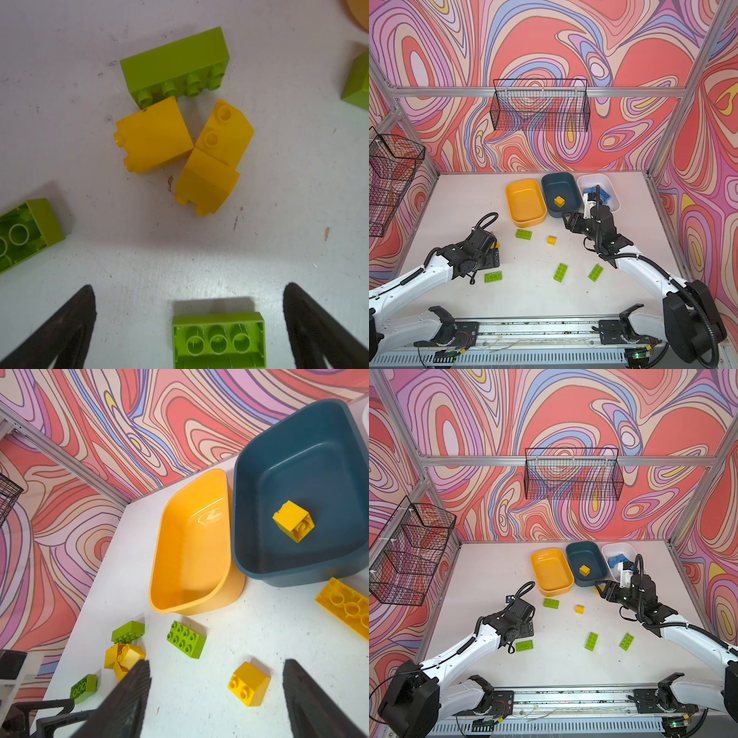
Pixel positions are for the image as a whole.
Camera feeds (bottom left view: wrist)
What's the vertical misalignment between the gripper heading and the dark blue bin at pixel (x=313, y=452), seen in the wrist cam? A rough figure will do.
Looks like 7 cm up.

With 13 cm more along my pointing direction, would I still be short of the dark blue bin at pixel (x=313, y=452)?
Yes.

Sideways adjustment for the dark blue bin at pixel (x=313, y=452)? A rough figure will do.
Something like 17 cm right.

